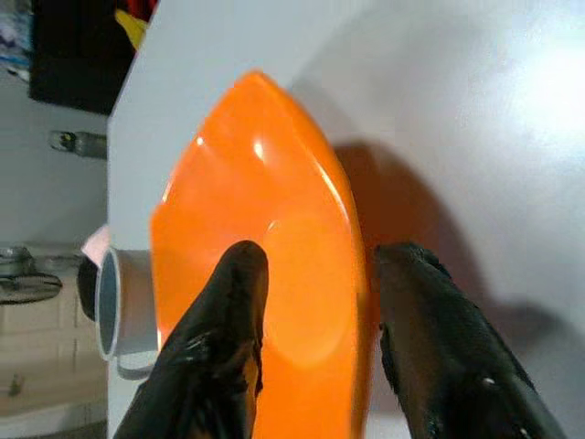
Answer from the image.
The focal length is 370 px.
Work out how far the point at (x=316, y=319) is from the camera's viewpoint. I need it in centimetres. That's 20.3 cm.
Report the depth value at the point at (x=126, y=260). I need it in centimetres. Its depth is about 30.5 cm.
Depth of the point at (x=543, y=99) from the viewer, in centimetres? The depth is 11.9 cm.
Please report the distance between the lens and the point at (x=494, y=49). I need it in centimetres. Looks like 13.2 cm.
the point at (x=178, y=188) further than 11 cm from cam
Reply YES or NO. YES
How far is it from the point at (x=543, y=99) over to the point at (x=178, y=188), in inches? It comes to 8.3 in.
